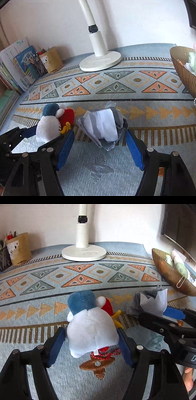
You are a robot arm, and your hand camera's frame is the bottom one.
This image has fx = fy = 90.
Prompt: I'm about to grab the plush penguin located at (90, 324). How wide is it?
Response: 5 centimeters

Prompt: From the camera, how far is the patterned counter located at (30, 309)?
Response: 14 centimeters

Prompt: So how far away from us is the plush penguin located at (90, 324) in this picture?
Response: 9 centimeters

